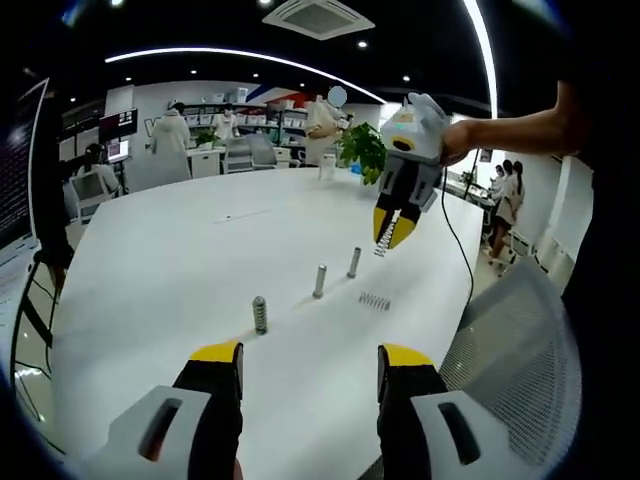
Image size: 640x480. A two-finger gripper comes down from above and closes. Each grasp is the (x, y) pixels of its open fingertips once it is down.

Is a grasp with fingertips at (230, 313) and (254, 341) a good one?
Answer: No

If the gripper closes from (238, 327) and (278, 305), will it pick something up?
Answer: Yes

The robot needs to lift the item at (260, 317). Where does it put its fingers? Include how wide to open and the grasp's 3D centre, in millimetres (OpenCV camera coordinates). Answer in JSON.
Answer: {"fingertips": [[247, 328], [272, 307]], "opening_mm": 46, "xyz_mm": [-67, 83, 244]}

